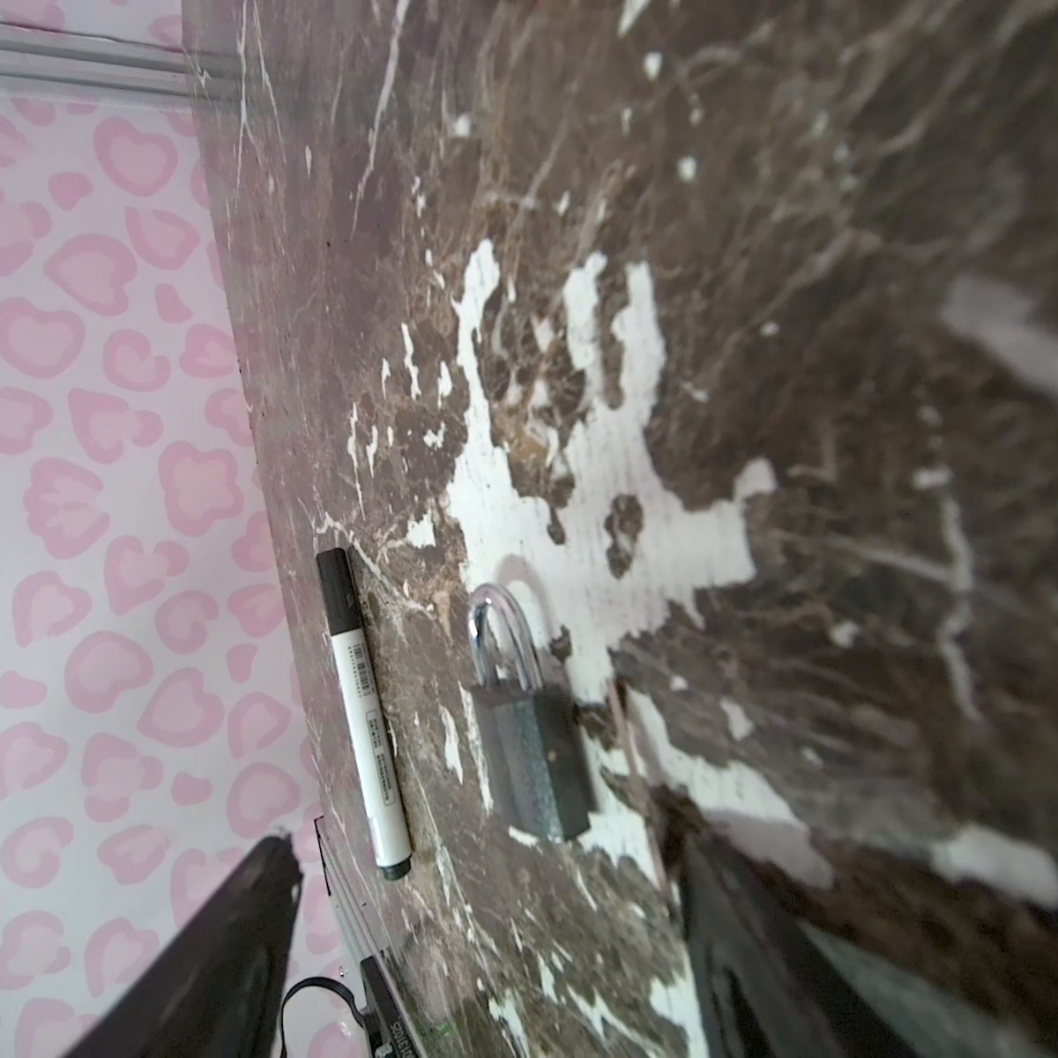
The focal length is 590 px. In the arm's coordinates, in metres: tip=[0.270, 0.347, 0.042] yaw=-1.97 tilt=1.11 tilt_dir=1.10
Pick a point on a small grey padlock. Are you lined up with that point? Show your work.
Small grey padlock: pixel (534, 762)
Where the gripper would land if it went straight down: (642, 793)
Error right in the image ≈ -0.020 m
Error up in the image ≈ -0.005 m, ignoring height (the point only appears above the landing spot because of the viewpoint)
Image right, in the arm's axes = (cos(yaw), sin(yaw)) = (cos(-1.97), sin(-1.97)) = (-0.389, -0.921)
Image up, in the arm's axes = (-sin(yaw), cos(yaw)) = (0.921, -0.389)
Move = error right × image right + error up × image up = -0.020 × (-0.389, -0.921) + (-0.005) × (0.921, -0.389) = (0.003, 0.020) m
Target = tip + move = (0.270, 0.347) + (0.003, 0.020) = (0.273, 0.367) m
Distance to move = √(0.003² + 0.020²) = 0.02022 m
Lined up (within 0.02 m)? 0.02022 ≥ 0.02, so no
